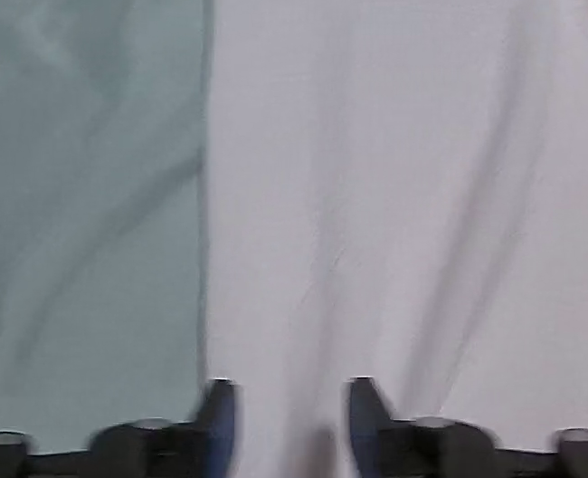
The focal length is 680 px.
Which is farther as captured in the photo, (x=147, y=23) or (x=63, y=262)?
(x=147, y=23)

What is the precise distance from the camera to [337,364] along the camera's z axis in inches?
8.31

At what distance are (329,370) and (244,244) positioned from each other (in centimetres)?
5.1

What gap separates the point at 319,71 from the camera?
26.0 cm

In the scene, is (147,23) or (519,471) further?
(147,23)

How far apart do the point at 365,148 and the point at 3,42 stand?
152mm

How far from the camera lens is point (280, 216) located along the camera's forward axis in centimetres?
23.1

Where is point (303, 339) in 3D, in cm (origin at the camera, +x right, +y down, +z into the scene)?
(0.3, 3.2, 21.3)

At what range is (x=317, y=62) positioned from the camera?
0.859 feet

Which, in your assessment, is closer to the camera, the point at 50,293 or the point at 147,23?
the point at 50,293

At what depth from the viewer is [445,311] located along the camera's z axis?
0.223m

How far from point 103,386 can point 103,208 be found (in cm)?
6.1

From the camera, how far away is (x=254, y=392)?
20.4 cm

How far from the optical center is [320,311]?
0.716 feet

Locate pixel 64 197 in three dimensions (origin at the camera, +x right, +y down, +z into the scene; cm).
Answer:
(-7.9, -1.4, 22.3)

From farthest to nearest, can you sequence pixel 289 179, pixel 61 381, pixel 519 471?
pixel 289 179 > pixel 61 381 > pixel 519 471

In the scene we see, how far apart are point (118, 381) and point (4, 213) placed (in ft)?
0.237

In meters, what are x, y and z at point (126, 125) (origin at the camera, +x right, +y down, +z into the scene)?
(-0.061, -0.041, 0.238)

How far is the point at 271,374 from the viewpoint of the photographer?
20.7 cm

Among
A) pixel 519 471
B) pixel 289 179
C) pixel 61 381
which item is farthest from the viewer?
pixel 289 179

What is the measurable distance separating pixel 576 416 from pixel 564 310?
1.57 inches

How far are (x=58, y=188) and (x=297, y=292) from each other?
90 mm

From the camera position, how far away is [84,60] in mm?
247
